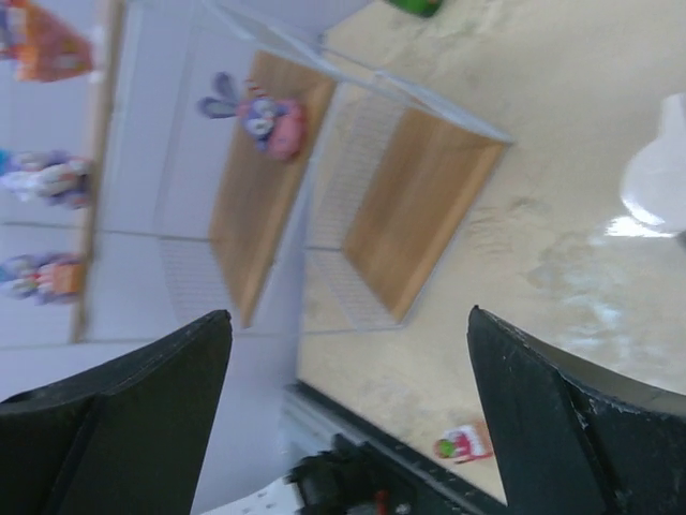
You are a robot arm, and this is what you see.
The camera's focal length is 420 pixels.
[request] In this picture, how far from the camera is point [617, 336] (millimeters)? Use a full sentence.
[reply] Measured from the camera, point [617, 336] is 397 mm away.
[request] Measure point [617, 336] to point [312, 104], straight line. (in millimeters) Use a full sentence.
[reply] The distance of point [617, 336] from point [312, 104] is about 357 mm.
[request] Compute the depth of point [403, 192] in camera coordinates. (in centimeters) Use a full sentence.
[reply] The distance from the camera to point [403, 192] is 62.4 cm.
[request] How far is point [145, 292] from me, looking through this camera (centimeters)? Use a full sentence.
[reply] The camera sees point [145, 292] at a depth of 71.7 cm.
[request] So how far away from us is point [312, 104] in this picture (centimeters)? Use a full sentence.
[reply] Point [312, 104] lies at roughly 37.0 cm from the camera.
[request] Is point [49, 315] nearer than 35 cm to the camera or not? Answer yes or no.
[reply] no
